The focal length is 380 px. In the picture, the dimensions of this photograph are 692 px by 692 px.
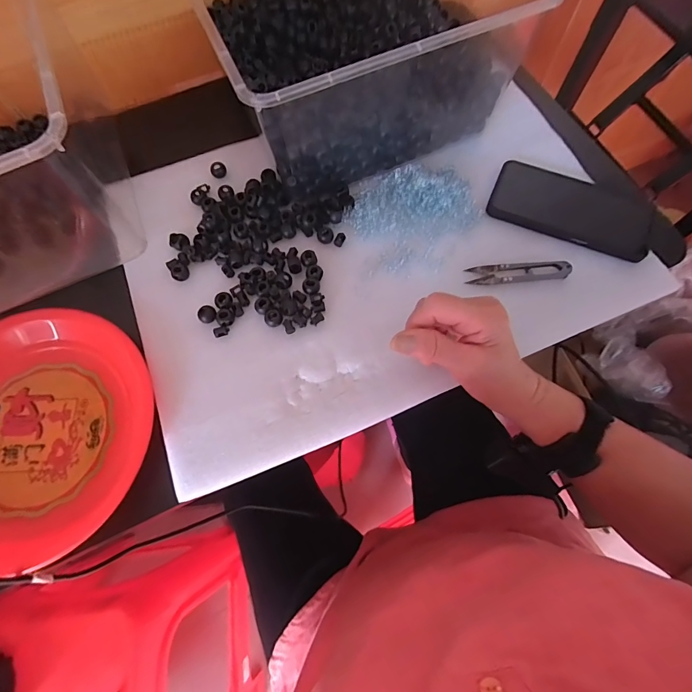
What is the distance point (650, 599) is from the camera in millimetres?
242

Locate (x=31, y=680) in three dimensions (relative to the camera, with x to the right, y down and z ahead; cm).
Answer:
(-42.7, 45.5, 52.3)

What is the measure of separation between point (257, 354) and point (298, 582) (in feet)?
1.139

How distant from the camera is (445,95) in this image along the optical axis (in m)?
0.395

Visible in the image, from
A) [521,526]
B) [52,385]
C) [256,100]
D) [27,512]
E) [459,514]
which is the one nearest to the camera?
[256,100]

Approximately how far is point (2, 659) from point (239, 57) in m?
0.817

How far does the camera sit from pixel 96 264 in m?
0.394

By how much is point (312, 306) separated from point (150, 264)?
18.2 cm

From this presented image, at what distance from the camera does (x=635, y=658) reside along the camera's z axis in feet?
0.677

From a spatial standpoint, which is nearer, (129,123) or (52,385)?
(52,385)

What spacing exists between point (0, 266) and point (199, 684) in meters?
0.951

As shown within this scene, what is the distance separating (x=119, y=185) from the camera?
16.10 inches

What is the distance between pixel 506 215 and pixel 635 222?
13.2cm

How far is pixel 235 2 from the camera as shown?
1.443ft

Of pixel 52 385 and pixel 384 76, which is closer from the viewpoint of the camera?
pixel 52 385

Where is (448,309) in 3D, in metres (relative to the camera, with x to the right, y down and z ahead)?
(0.080, -0.028, 0.299)

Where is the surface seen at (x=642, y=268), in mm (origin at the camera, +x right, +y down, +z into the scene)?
(302, -79, 392)

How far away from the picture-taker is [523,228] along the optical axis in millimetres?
411

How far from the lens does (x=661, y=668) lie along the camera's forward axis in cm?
19.8

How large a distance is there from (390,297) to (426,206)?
0.114 m

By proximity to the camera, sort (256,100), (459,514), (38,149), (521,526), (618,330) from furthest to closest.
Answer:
(618,330)
(459,514)
(521,526)
(256,100)
(38,149)

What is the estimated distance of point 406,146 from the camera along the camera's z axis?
42.2 centimetres
